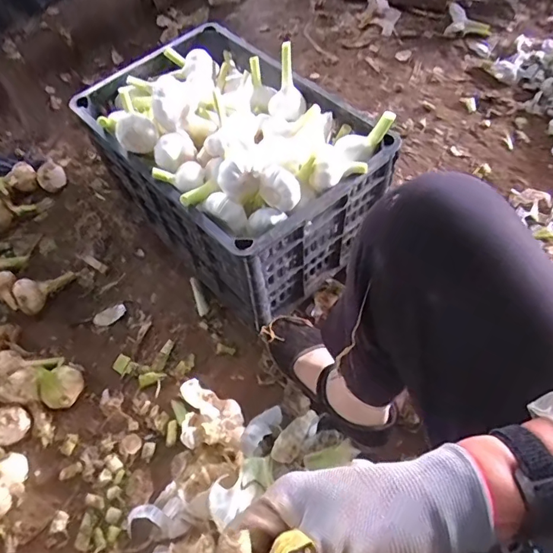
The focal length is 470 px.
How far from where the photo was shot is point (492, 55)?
922mm

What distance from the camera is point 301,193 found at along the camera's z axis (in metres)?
0.61

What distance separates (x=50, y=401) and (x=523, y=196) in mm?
835

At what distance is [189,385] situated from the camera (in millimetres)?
676

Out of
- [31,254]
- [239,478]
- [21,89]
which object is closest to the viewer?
[239,478]

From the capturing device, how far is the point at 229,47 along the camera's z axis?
2.553 feet

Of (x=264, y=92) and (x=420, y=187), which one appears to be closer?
(x=420, y=187)

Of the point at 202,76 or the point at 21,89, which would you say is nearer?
the point at 202,76

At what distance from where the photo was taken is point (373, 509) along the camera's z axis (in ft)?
0.82

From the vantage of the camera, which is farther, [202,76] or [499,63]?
[499,63]

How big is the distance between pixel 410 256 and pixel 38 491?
1.968 feet

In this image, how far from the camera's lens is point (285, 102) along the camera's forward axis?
70.5cm

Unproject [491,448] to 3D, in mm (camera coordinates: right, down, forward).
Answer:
(128, 102, 278)

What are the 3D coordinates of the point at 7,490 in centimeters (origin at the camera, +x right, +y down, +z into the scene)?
(-35.4, 28.1, 61.6)

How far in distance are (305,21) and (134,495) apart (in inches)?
39.96

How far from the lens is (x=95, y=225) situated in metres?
0.87

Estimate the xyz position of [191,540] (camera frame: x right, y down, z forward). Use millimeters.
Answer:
(-109, 339, 602)

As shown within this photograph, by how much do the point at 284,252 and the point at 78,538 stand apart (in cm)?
44.7

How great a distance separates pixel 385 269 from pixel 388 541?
0.18m

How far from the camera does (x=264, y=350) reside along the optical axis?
726 millimetres

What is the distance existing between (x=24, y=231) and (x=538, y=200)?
0.92 m

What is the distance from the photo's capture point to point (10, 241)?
84.9 cm

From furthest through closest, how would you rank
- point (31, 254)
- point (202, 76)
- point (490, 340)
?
point (31, 254) → point (202, 76) → point (490, 340)
